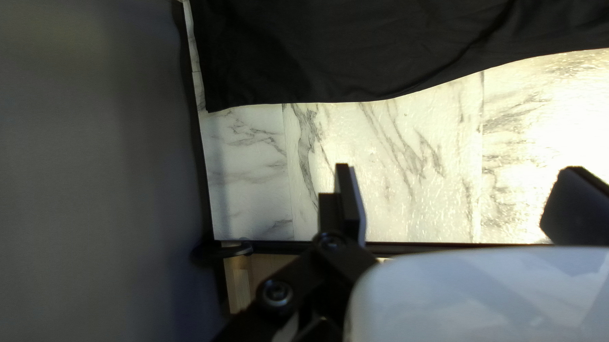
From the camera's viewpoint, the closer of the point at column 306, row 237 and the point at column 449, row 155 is the point at column 449, row 155.
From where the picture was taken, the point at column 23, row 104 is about 35 cm away.
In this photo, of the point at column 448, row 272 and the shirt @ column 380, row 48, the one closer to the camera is the point at column 448, row 272.
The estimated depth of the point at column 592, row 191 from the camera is 12 cm.
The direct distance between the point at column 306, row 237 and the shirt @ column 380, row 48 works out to 33 cm.
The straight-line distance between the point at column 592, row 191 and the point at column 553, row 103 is 45 cm.
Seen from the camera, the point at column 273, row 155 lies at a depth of 59 cm.
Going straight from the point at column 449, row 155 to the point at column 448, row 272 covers 50 cm.
